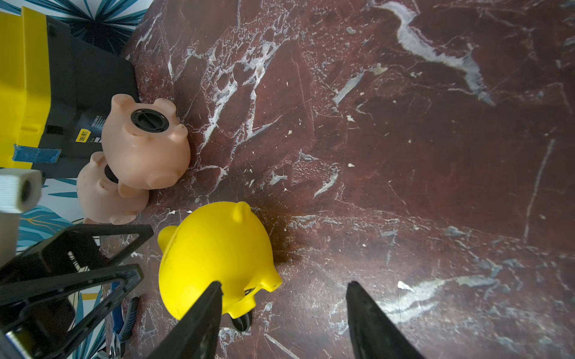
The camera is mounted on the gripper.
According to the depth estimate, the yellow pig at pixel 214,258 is 16.6 centimeters from the camera.
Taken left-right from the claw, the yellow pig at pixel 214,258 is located 5.6 centimeters left.
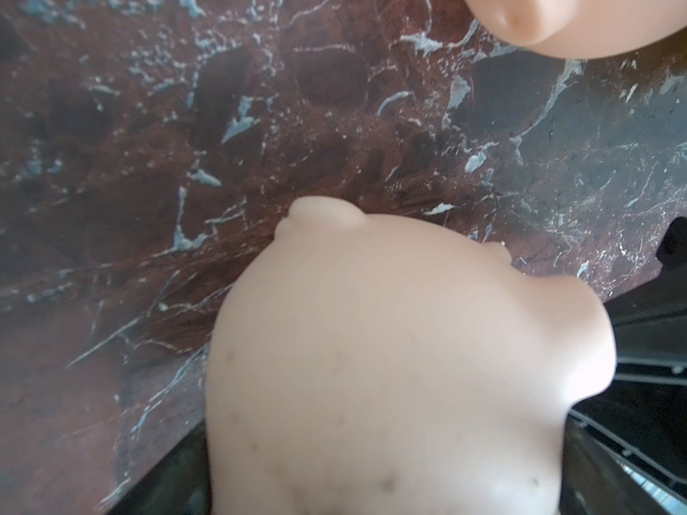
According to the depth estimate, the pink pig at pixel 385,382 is 7.1 centimeters from the camera.
